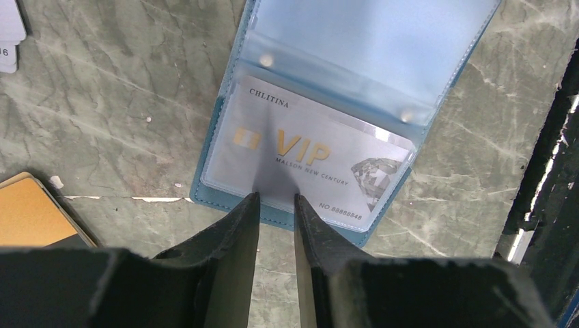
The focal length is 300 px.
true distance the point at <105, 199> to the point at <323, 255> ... 13.3cm
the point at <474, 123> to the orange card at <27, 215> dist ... 23.6cm
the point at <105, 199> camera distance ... 15.5cm
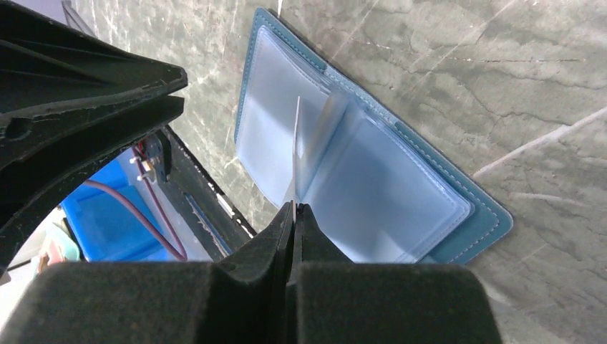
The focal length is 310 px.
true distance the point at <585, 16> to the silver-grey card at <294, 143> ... 12.8cm
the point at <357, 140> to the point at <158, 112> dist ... 11.2cm
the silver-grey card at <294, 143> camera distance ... 17.7cm
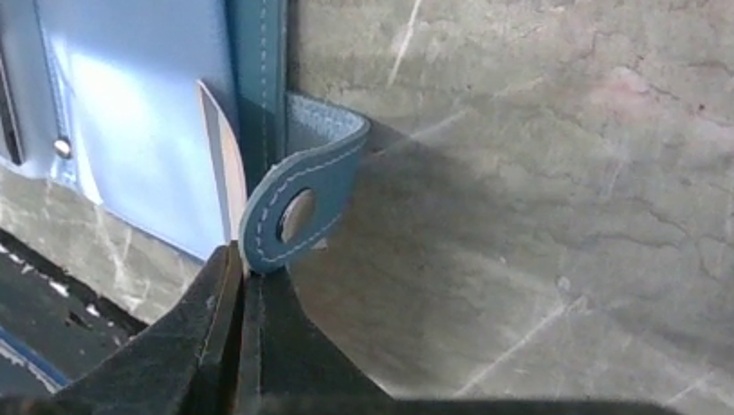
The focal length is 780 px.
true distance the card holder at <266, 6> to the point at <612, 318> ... 8.4cm
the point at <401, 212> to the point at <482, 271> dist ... 1.9cm
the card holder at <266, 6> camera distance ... 14.4cm
